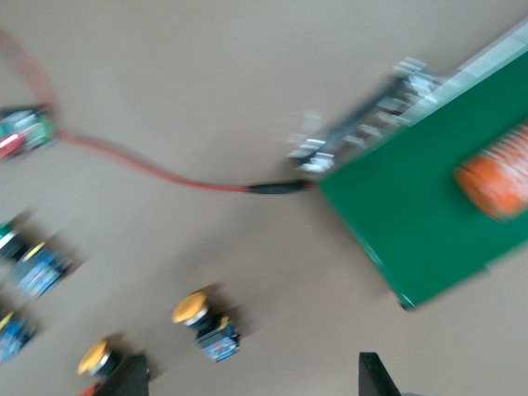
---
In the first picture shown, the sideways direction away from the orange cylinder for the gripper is left.
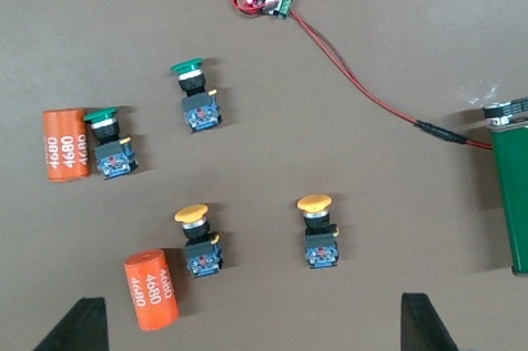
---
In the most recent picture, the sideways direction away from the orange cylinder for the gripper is right.
